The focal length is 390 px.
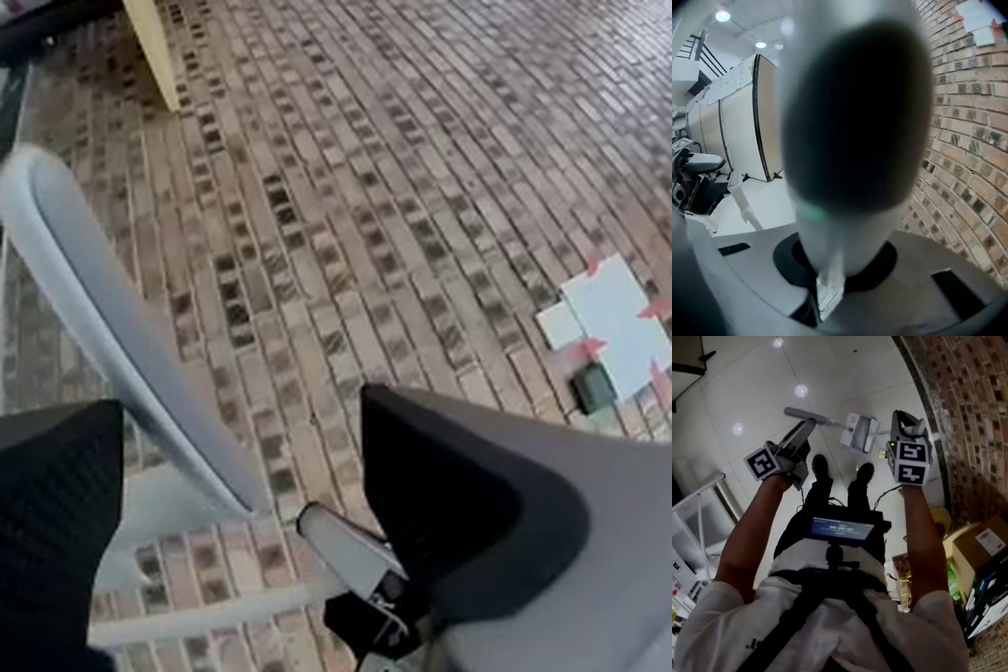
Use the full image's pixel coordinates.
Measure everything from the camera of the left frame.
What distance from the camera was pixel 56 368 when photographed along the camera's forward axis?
31.55 inches

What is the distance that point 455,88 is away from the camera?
1.059 meters

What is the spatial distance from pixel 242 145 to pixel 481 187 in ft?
2.140

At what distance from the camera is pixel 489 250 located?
3.031 feet

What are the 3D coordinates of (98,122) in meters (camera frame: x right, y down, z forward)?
(-0.756, -0.659, 0.983)

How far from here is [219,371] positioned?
831mm

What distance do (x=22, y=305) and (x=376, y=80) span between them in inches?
48.15

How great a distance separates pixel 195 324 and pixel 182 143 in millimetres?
552

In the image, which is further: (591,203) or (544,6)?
(544,6)

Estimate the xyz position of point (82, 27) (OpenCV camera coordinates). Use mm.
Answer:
(-1071, -1290, 1116)

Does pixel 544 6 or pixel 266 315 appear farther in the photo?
pixel 544 6

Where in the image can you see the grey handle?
[124, 334]

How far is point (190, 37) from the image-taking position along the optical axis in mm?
1102

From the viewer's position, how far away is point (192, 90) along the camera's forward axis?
1.027 metres

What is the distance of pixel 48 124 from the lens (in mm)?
974

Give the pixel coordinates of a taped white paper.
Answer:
(610,318)

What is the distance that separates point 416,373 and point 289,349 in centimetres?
26.2

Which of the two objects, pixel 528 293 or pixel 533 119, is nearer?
pixel 528 293

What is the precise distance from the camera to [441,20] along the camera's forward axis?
1.154 m
